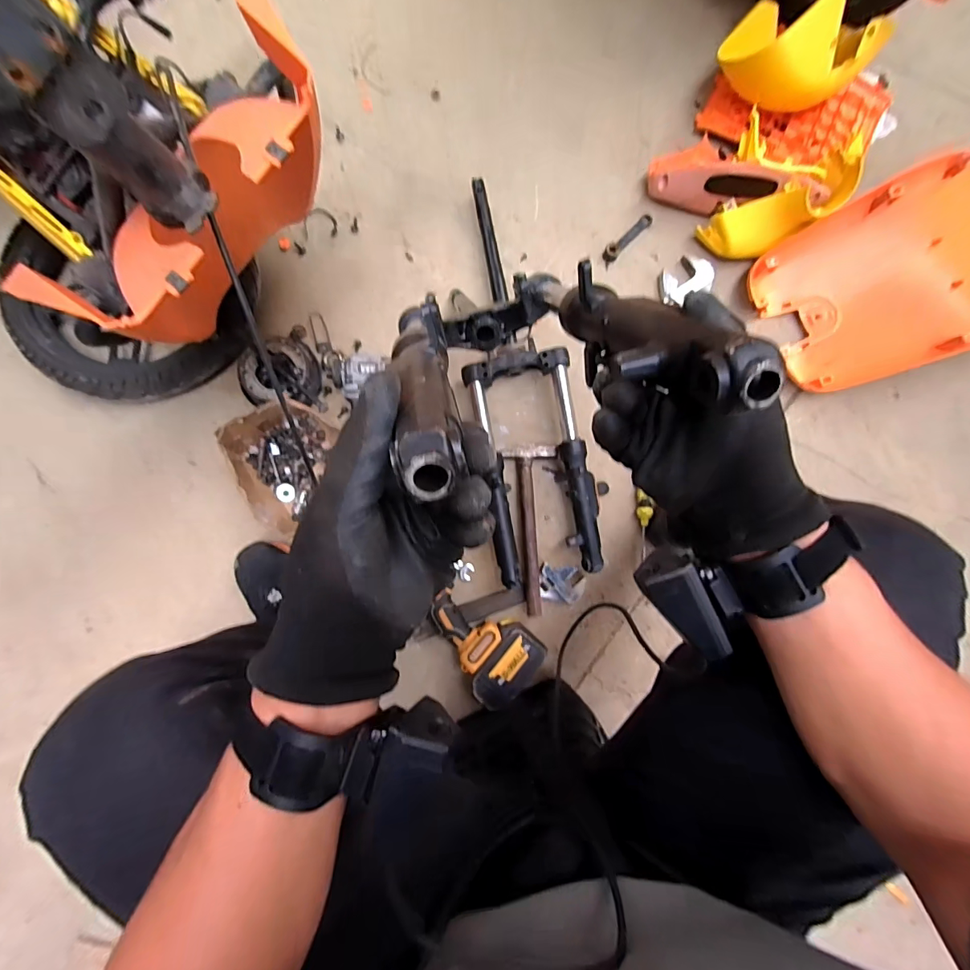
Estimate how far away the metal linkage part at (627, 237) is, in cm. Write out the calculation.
Edges: (603, 261), (650, 214)
Actual size parallel to the image plane ≈ 12.2 cm
Apparent size = √((650 - 603)² + (261 - 214)²) = 66 px
Focal length ≈ 450 px
Distance = focal length × actual size / apparent size = 450 × 12.2 / 66 = 83.2 cm
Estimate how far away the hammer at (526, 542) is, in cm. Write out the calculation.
Edges: (516, 448), (541, 614)
Actual size parallel to the image plane ≈ 27.7 cm
Apparent size = √((541 - 516)² + (614 - 448)²) = 168 px
Distance = focal length × actual size / apparent size = 450 × 27.7 / 168 = 74.2 cm
